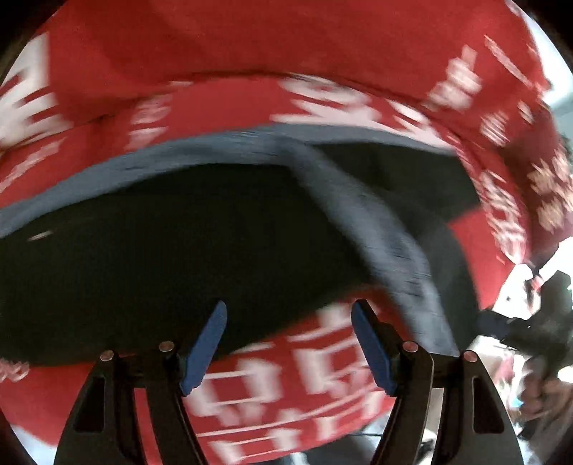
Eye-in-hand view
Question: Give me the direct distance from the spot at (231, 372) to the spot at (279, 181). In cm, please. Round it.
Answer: 17

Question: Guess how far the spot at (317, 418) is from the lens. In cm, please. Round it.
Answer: 17

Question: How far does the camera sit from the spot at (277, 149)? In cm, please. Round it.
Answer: 20

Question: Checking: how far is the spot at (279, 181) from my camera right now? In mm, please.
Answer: 191

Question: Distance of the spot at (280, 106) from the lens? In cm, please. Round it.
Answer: 25

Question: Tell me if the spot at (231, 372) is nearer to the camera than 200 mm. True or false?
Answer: true

